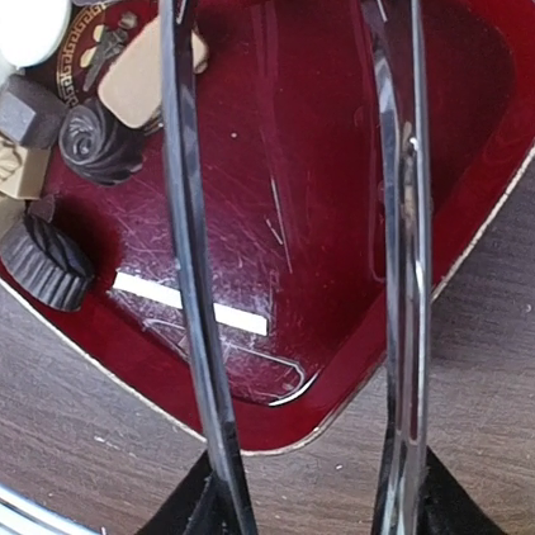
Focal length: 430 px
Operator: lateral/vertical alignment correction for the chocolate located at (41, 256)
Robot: left 8.5 cm, up 3.2 cm
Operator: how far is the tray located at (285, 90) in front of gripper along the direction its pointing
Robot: 6.7 cm
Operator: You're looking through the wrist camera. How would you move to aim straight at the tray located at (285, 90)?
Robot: left 0.9 cm, up 7.5 cm
